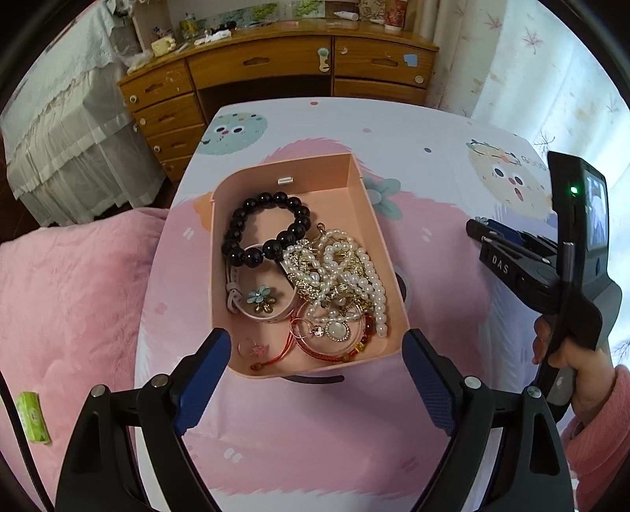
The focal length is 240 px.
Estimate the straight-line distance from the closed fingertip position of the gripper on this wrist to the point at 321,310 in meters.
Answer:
0.065

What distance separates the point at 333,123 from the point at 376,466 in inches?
15.98

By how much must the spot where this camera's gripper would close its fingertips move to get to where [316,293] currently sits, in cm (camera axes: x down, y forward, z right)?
(-1.6, 4.5, 0.2)

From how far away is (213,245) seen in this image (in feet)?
0.575

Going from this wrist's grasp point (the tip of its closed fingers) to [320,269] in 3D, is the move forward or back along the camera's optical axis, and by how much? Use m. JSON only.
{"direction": "forward", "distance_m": 0.056}

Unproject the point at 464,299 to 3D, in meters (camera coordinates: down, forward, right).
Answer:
(0.031, 0.197, 0.142)

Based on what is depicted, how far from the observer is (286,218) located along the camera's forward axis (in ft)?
0.775

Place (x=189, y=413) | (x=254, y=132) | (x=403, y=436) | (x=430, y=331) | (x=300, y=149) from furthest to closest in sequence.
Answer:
(x=254, y=132) → (x=300, y=149) → (x=430, y=331) → (x=403, y=436) → (x=189, y=413)

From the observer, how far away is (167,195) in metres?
1.106

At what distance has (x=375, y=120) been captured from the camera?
315 mm

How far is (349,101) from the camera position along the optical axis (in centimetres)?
34.2

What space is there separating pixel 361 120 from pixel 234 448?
429mm

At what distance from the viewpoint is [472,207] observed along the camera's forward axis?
0.796ft

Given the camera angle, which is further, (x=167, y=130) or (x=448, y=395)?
(x=167, y=130)

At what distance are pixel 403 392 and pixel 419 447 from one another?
0.178ft

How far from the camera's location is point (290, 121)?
1.035ft

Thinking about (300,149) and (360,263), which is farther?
(300,149)

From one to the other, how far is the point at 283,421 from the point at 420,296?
0.515ft

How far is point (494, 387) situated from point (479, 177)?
0.882 feet

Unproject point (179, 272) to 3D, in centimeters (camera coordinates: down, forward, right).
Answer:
(0.5, 21.8, -13.6)

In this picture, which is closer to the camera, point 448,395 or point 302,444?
point 448,395

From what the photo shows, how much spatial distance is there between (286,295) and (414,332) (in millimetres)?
123

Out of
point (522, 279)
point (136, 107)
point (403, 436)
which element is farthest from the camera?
point (136, 107)

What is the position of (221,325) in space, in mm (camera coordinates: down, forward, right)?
(42, 163, -66)

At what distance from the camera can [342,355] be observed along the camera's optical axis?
17.8 centimetres

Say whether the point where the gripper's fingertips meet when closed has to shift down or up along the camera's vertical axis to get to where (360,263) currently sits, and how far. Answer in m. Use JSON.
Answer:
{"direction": "up", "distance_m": 0.038}

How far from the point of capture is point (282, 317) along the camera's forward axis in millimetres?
189
